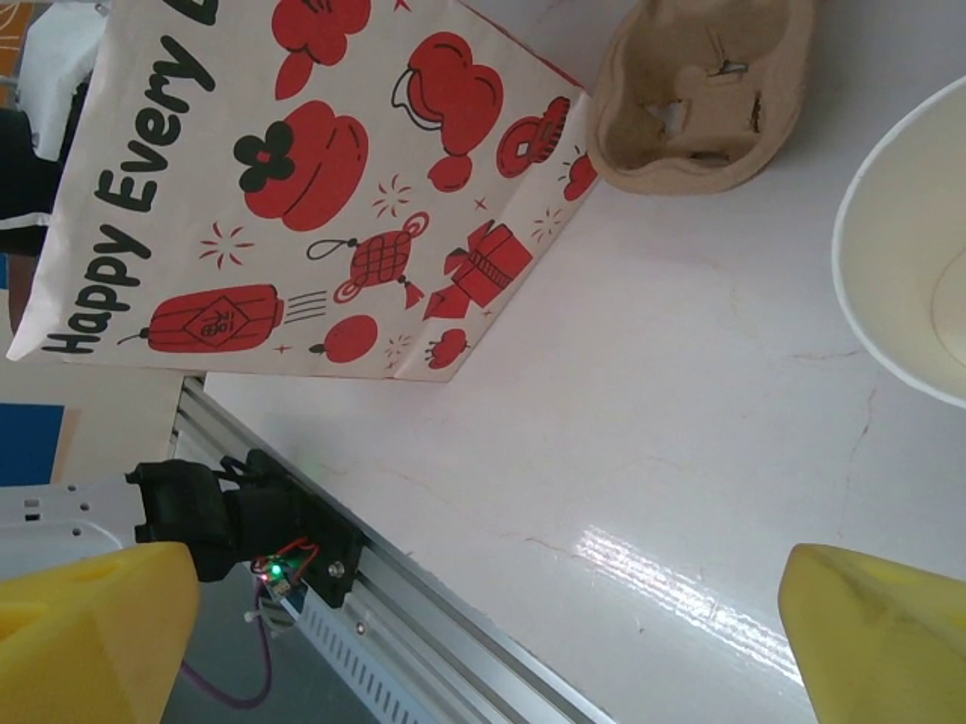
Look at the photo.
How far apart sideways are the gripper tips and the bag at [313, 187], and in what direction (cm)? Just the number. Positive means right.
-8

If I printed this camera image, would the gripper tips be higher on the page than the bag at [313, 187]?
no

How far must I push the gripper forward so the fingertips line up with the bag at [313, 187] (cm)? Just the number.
19

